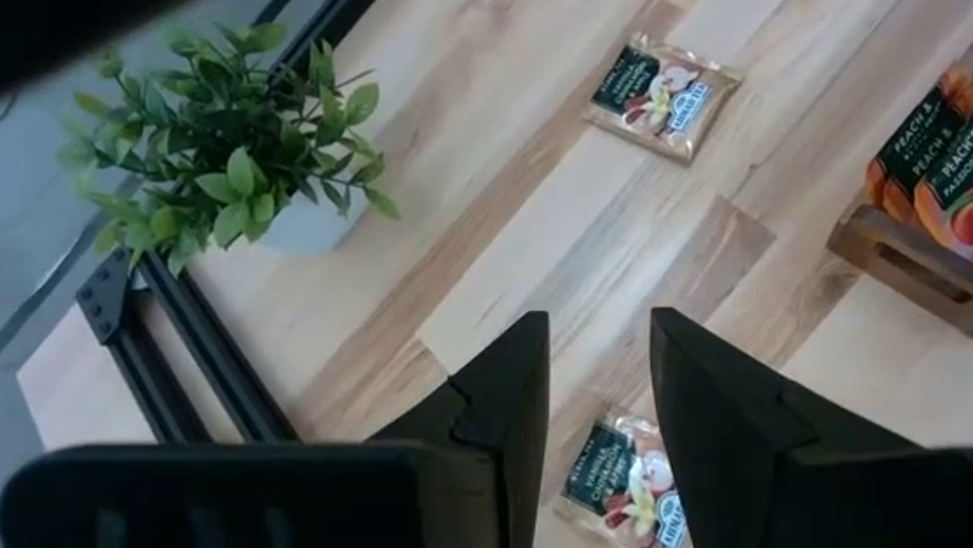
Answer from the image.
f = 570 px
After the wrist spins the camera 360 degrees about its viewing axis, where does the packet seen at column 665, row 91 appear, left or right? Right
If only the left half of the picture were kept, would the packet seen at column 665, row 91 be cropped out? Yes
